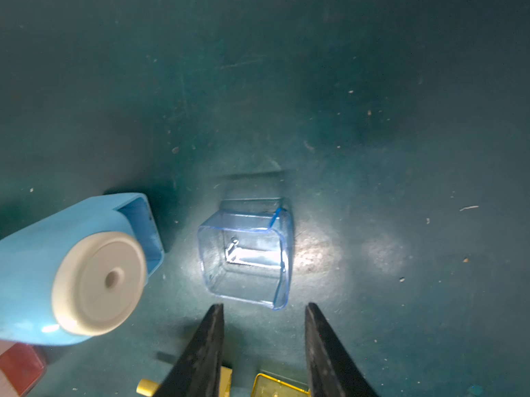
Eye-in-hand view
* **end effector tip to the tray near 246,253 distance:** 0.081 m
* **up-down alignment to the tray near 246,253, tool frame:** down 0.031 m
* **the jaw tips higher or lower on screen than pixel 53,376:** higher
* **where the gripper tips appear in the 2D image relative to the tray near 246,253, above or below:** below
